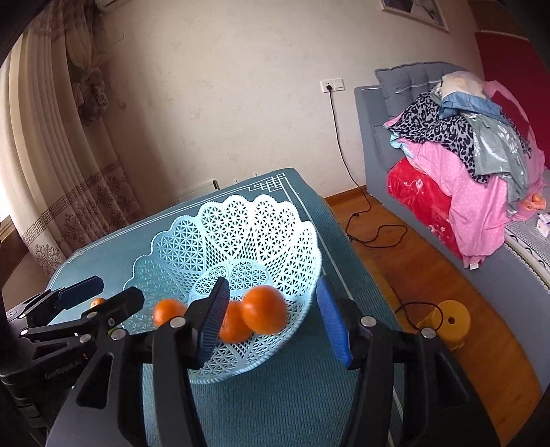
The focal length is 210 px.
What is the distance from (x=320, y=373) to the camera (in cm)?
13.9

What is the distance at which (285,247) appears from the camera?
0.239 metres

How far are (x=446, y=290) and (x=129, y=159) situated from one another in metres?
2.076

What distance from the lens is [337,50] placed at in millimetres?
1036

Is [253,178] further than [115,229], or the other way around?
[115,229]

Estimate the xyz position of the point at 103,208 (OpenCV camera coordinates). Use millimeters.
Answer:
(-936, -106, 893)

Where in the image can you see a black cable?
(378, 230)

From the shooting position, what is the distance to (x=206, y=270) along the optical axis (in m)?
0.268

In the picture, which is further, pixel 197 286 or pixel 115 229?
pixel 115 229

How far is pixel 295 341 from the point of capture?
170mm

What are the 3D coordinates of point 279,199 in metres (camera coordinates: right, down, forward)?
(0.012, -0.050, 0.383)

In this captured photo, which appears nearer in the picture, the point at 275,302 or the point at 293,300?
the point at 275,302

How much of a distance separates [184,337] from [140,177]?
1534mm

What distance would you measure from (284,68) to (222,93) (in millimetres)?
432

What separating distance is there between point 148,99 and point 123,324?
1411 millimetres

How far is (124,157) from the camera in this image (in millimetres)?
1145

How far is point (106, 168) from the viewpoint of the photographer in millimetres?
1023

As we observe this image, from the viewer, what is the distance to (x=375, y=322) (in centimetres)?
7.1

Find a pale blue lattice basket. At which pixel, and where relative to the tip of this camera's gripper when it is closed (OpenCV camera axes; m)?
(282, 220), offset (0.010, -0.045, 0.117)
